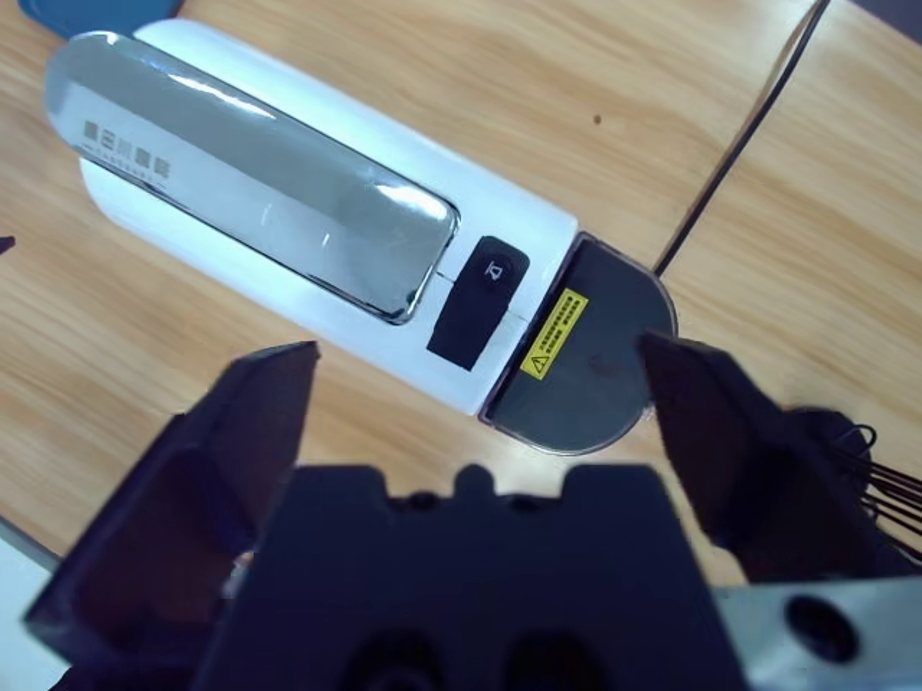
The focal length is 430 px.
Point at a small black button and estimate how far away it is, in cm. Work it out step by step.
Location: (494, 269)
Edges: (449, 359), (506, 244)
Size in the image = √((506 − 449)² + (359 − 244)²) = 128 px
True size ≈ 4.7 cm
Depth = focal length × true size / size in the image = 430 × 4.7 / 128 = 15.8 cm
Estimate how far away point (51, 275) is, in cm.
39.8
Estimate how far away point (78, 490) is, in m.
0.42
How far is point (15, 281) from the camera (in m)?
0.40
